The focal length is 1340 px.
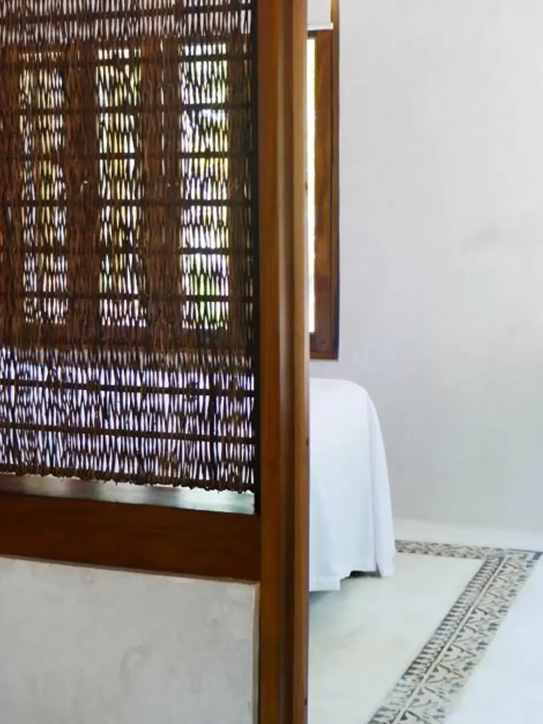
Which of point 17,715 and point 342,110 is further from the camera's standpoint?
point 342,110

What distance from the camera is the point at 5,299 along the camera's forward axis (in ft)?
7.30

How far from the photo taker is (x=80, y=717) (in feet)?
7.29

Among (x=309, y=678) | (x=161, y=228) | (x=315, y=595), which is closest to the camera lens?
(x=161, y=228)

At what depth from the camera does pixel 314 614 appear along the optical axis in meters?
4.39

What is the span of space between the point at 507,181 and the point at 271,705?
136 inches

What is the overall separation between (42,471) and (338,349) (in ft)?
10.9

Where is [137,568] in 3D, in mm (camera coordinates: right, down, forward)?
(-217, 334, 2168)

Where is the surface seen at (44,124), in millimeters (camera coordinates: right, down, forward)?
(-367, -384, 2149)

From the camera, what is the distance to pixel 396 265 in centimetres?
538

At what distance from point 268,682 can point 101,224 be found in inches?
30.2

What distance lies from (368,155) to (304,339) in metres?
3.38

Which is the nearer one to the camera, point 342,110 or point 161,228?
point 161,228

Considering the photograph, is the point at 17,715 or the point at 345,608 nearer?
the point at 17,715

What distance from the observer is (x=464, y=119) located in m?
5.24

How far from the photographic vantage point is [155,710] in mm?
2175

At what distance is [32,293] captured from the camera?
2.20m

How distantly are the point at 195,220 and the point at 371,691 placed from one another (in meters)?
1.99

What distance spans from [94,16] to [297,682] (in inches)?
43.3

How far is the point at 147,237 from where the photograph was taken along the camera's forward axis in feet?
6.95

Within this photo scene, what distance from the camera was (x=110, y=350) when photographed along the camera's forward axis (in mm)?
2166

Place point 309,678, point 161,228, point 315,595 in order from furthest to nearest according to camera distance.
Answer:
point 315,595
point 309,678
point 161,228

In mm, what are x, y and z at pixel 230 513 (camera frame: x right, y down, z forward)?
(-66, 237, 2107)
